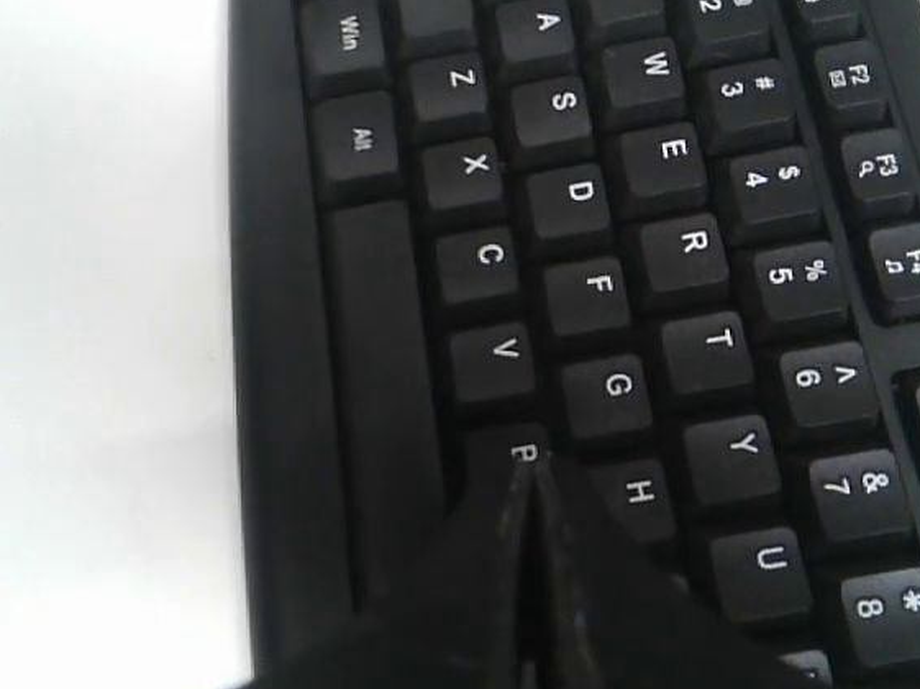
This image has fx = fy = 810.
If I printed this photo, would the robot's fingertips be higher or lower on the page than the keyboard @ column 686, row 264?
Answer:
lower
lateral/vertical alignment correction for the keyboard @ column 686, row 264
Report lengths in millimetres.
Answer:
29 mm to the right; 33 mm up
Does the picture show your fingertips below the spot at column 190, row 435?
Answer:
yes
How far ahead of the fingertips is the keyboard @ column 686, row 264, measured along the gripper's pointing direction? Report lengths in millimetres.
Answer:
roughly 40 mm
